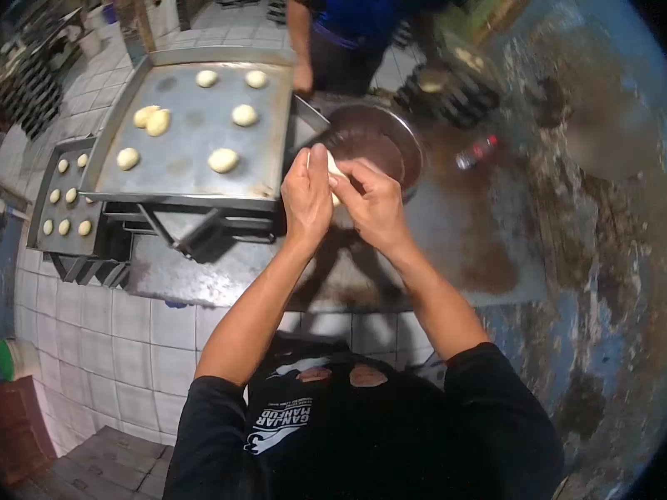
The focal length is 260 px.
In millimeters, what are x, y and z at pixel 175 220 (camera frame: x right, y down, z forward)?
(-341, -63, 474)

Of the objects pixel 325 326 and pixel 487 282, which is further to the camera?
pixel 325 326

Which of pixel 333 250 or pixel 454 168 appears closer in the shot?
pixel 333 250

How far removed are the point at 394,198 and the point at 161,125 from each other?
20.96 inches

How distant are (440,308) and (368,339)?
4.033ft

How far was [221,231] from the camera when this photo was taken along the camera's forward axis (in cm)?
60.0

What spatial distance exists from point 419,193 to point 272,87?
613 mm

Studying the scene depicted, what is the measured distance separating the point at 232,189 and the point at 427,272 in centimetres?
38.2

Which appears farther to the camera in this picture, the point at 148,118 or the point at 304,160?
the point at 148,118

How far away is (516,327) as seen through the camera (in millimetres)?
1222

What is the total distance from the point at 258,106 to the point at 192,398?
1.931 ft

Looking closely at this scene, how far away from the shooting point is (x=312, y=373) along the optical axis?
0.366m

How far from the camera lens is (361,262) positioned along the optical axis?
0.760 metres

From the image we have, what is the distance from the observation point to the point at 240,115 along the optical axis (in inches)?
19.11

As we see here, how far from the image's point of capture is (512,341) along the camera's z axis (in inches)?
49.12

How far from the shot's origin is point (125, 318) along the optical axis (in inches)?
42.37

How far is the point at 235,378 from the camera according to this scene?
0.980ft

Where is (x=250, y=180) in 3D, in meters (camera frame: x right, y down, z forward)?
(-0.164, -0.140, 0.481)

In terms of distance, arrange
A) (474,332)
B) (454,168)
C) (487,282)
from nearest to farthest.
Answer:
(474,332)
(487,282)
(454,168)

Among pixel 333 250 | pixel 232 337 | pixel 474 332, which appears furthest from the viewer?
pixel 333 250

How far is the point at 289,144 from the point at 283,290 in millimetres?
415

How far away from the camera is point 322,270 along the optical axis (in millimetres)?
730

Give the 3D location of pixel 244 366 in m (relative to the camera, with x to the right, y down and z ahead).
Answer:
(-0.118, 0.158, 0.305)
